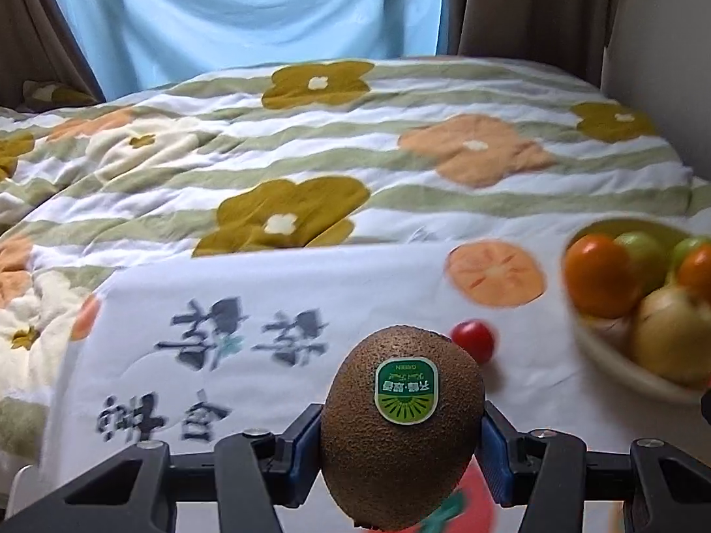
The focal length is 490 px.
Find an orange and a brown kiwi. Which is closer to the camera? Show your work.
Orange: at (603, 285), depth ≈ 30.6 cm
Brown kiwi: at (389, 474), depth ≈ 12.1 cm
Depths: 12.1 < 30.6
Closer: brown kiwi
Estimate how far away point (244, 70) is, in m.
1.17
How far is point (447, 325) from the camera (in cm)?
36.0
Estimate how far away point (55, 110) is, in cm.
107.8
